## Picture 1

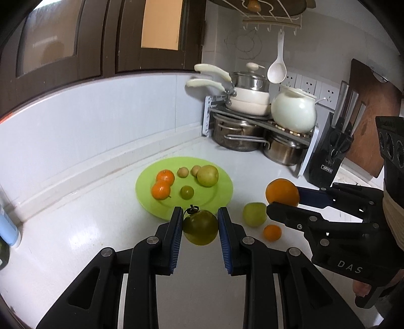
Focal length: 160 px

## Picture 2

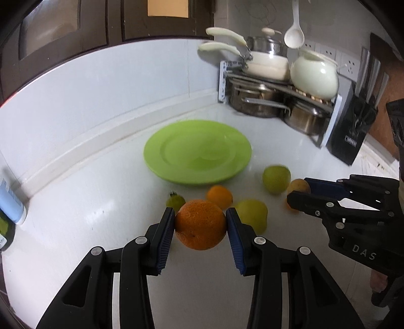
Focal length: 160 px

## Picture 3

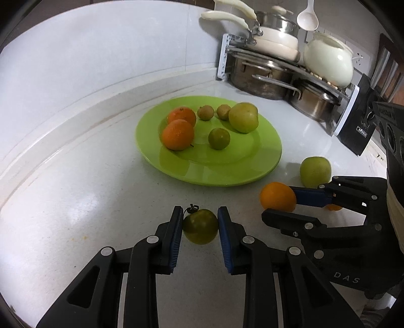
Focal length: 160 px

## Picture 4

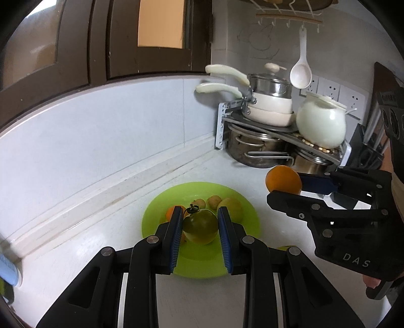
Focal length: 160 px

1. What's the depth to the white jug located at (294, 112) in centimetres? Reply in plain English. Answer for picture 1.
I'd estimate 34.9 cm.
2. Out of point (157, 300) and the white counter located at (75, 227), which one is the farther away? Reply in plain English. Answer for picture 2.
The white counter located at (75, 227) is further.
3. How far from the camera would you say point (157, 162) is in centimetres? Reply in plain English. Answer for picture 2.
27.3 cm from the camera.
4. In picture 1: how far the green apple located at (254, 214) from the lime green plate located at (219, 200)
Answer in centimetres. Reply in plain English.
Somewhere around 8.1 cm.
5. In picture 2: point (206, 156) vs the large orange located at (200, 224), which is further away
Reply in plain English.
It's point (206, 156).
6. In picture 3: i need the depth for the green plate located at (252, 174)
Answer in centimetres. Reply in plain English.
Maybe 16.6 cm.
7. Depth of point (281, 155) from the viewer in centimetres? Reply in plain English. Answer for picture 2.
Around 31.7 cm.
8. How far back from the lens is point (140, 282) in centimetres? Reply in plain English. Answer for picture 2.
About 4.7 cm from the camera.
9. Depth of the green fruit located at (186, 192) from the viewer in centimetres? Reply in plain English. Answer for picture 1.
31.1 cm, roughly.
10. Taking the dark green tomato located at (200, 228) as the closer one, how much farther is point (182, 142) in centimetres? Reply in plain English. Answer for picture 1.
44.7 cm more distance.
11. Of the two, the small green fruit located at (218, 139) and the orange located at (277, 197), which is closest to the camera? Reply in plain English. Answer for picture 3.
The orange is nearer the lens.
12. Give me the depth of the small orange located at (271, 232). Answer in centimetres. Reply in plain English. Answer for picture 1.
The camera is 24.0 cm from the small orange located at (271, 232).
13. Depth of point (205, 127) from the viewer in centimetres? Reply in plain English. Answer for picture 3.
24.1 cm, roughly.
